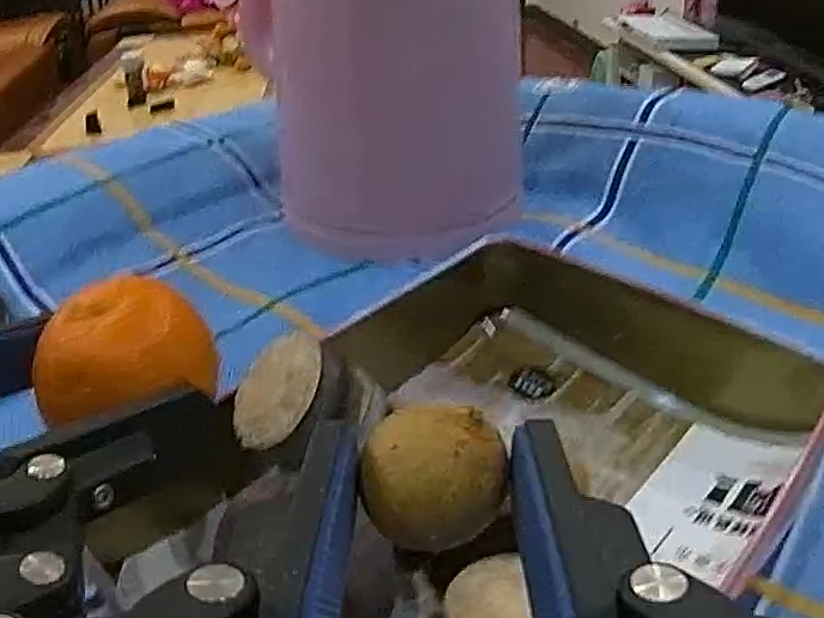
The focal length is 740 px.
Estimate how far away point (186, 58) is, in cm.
201.5
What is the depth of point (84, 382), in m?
0.147
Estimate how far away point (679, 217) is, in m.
0.381
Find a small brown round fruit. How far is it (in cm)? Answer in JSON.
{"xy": [429, 464], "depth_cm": 11.3}
